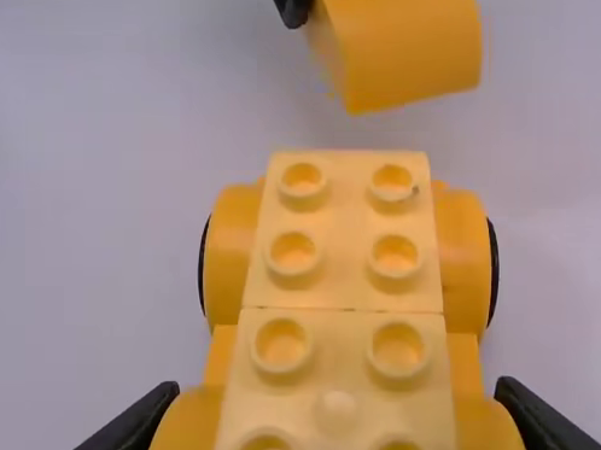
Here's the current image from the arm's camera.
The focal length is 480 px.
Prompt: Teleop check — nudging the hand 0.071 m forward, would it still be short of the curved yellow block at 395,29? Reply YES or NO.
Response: NO

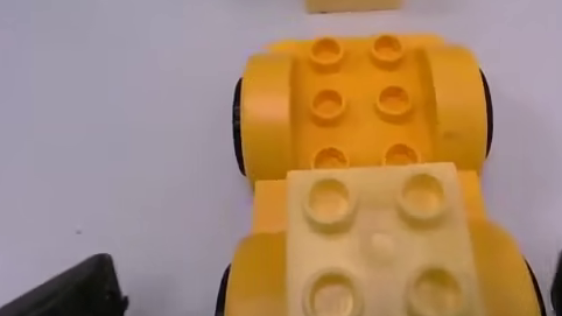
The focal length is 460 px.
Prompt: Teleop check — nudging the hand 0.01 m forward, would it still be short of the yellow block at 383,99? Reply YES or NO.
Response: YES

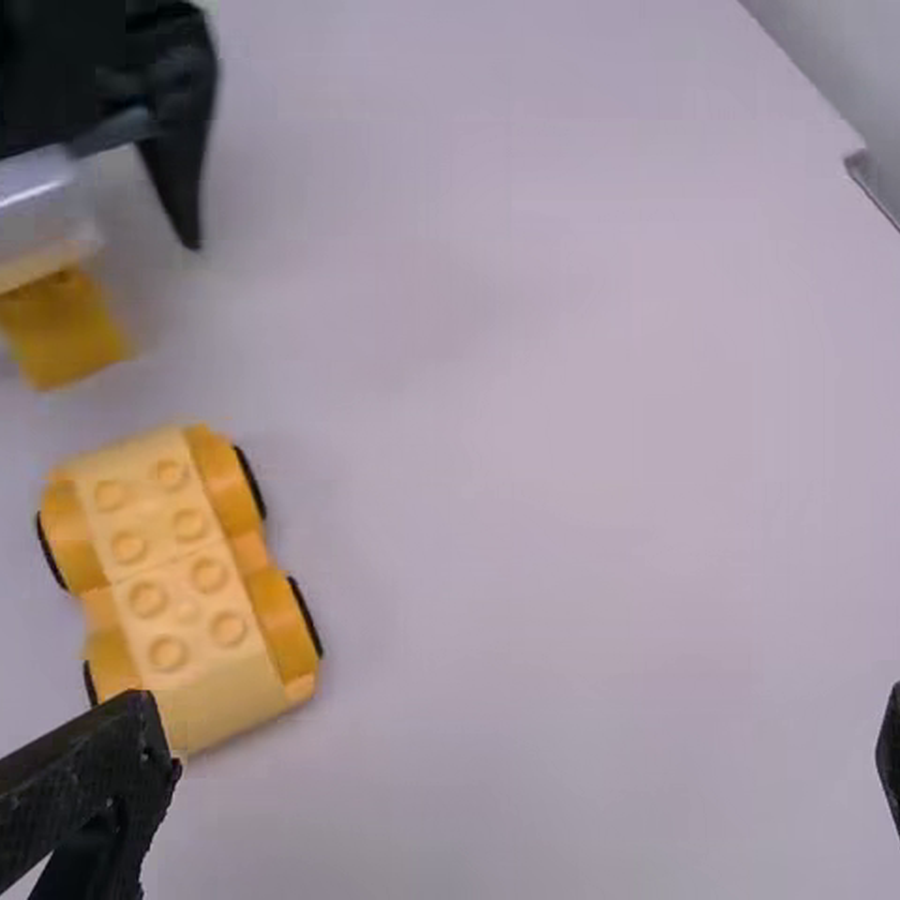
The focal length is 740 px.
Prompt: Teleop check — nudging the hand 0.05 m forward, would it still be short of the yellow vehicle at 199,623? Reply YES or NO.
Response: YES

